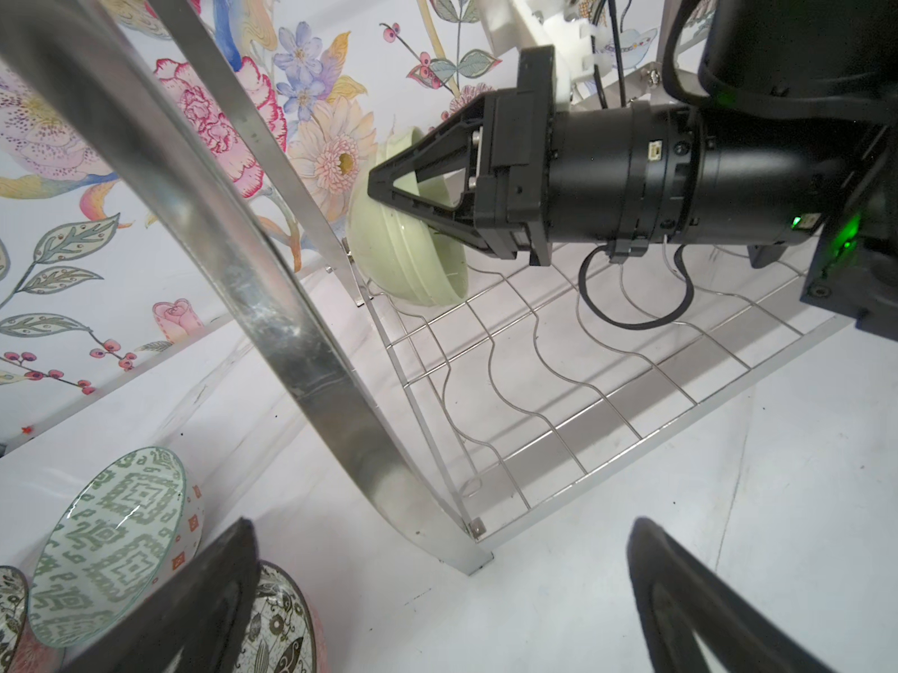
Compared with the left side of the image, does the right side show more or less of the patterned bowl at (125, 536)? Answer: less
If the patterned bowl at (125, 536) swapped spots with whatever lies at the centre of the frame, would the centre item head right or left? Answer: left
